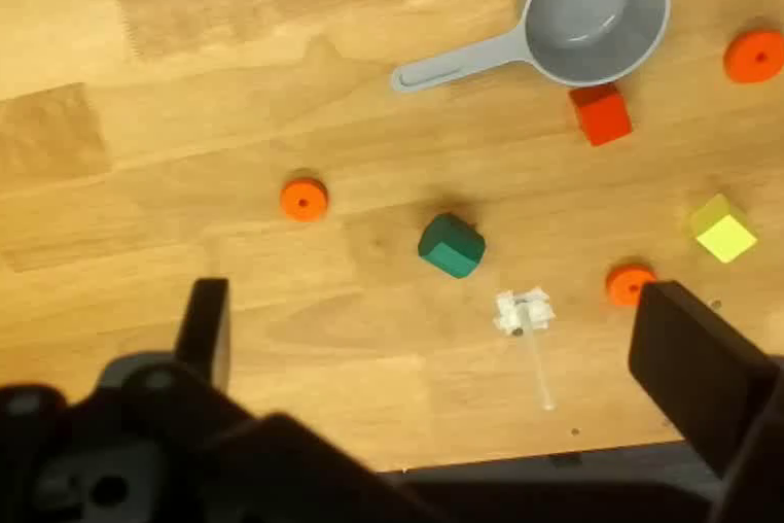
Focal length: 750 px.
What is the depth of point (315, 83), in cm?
55.4
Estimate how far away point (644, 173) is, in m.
0.568
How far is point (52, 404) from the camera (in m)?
0.108
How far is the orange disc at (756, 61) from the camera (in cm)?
51.0
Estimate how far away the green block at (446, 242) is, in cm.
57.1
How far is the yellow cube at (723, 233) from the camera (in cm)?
53.8
